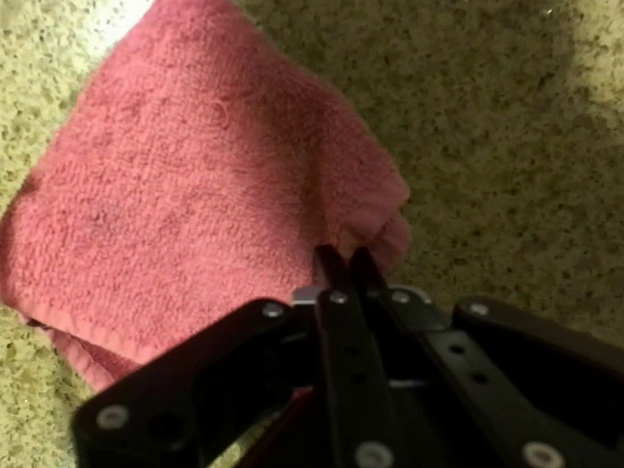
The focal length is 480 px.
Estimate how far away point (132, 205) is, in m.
0.196
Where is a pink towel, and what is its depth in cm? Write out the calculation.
Pixel: (214, 168)
Edge pixels: (75, 368), (319, 79)
Apparent span = sqrt((319 - 75)**2 + (368 - 79)**2) = 378 px
True span ~ 16.0 cm
Depth = focal length * true span / apparent span = 480 * 16.0 / 378 = 20.3 cm
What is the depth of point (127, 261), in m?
0.197
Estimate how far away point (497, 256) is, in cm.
21.4
